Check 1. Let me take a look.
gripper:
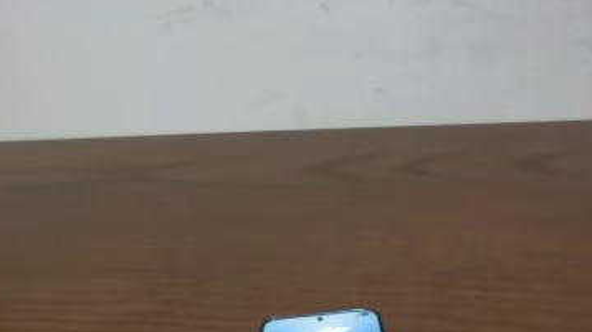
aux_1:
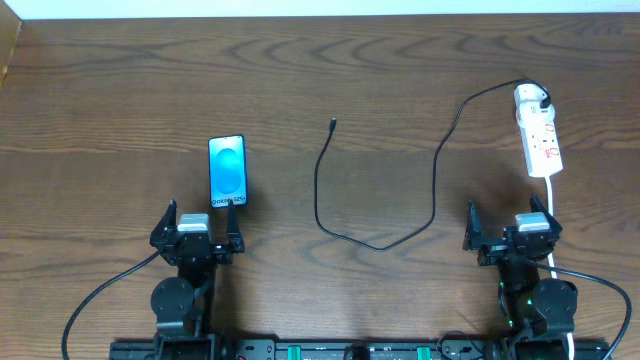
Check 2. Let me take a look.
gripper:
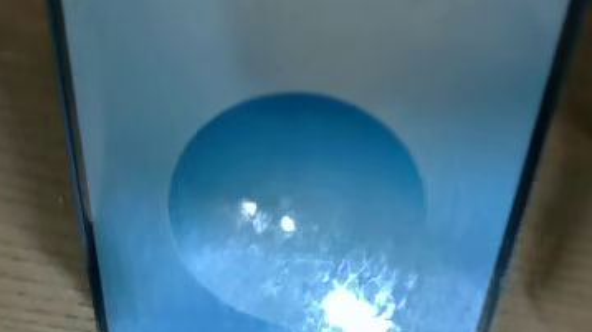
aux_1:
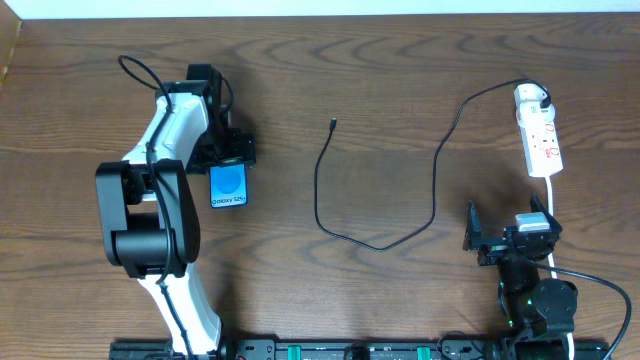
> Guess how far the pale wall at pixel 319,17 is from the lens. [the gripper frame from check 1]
Around 22.1 inches.
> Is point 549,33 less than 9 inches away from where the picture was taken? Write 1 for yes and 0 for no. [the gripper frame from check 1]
0
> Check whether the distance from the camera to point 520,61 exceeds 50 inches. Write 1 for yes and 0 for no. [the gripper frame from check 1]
0
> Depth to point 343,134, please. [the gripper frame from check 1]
23.6 inches from the camera.
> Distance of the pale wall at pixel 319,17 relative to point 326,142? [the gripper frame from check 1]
Approximately 5.0 inches.
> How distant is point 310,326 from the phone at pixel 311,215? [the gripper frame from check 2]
Around 0.9 inches.
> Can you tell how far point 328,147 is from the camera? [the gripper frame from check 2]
Somewhere near 3.4 inches.
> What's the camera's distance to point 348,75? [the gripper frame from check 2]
About 3.2 inches.
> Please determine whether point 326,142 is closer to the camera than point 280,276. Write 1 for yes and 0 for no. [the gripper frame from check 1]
0
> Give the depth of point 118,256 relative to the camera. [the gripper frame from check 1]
Looks like 16.5 inches.
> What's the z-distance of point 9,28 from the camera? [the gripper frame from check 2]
3.5 inches.
